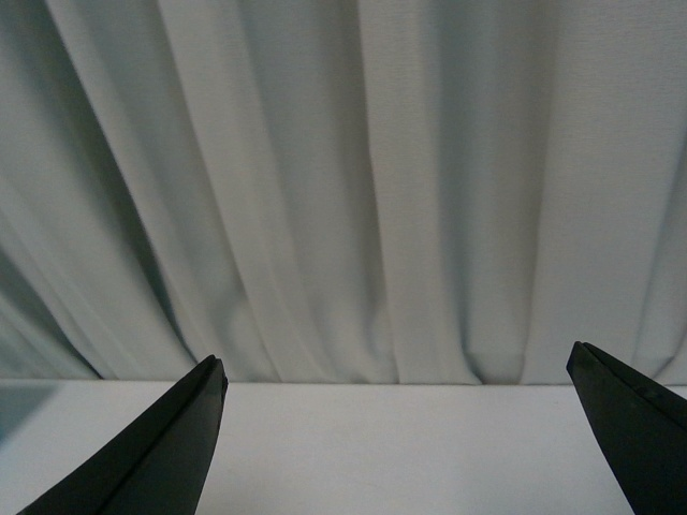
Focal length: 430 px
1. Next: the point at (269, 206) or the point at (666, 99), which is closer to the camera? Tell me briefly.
The point at (666, 99) is the nearer one.
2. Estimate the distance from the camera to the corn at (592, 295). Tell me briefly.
I don't see any corn in this image.
